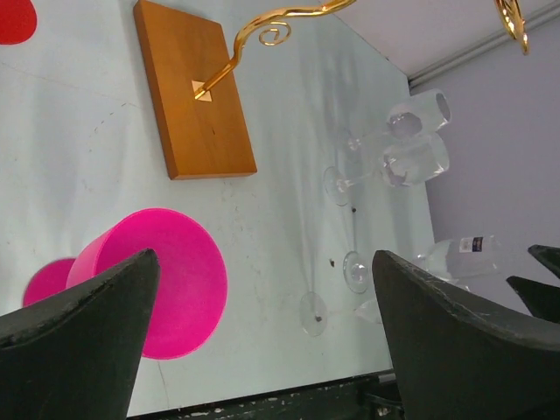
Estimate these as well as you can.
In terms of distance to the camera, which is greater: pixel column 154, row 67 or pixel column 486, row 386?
My answer is pixel column 154, row 67.
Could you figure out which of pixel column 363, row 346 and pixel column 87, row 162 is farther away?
Pixel column 363, row 346, by depth.
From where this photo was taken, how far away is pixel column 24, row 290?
Roughly 29.3 cm.
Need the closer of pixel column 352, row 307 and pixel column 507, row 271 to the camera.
Pixel column 352, row 307.
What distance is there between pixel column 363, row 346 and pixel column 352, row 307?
Somewhere around 6.4 cm.
